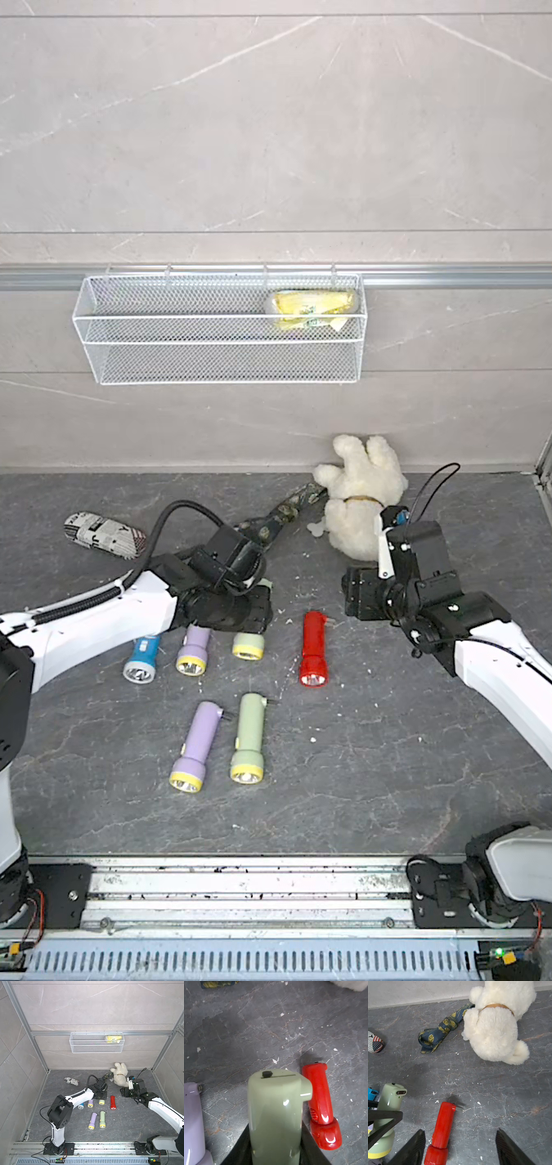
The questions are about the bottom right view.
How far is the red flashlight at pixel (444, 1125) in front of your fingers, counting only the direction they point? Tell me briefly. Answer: Close to 9.3 cm.
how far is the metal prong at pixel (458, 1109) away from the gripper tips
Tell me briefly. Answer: Looks like 14.9 cm.
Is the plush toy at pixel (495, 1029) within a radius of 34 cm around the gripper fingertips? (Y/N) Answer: Y
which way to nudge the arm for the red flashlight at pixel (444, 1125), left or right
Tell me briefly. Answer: Left, I think.
